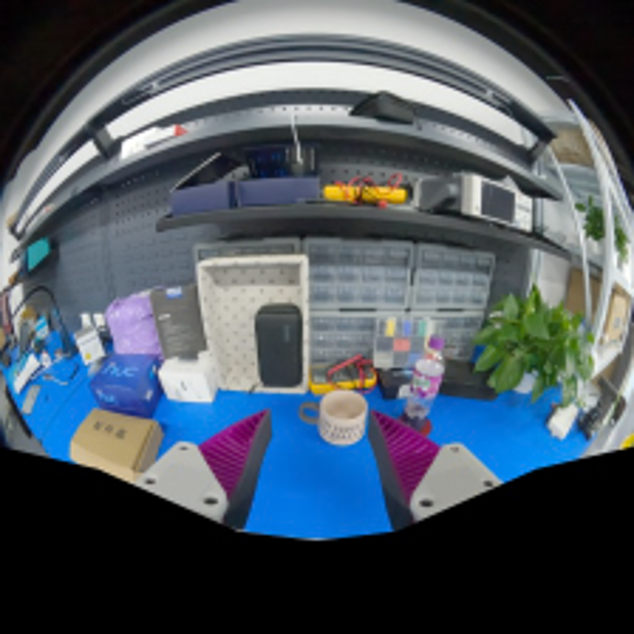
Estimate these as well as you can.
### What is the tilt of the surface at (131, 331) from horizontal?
79 degrees

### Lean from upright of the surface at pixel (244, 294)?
0 degrees

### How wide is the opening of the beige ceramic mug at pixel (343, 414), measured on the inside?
0.085m

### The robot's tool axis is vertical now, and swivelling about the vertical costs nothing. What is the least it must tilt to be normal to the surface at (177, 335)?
87 degrees

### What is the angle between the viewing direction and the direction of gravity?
67 degrees

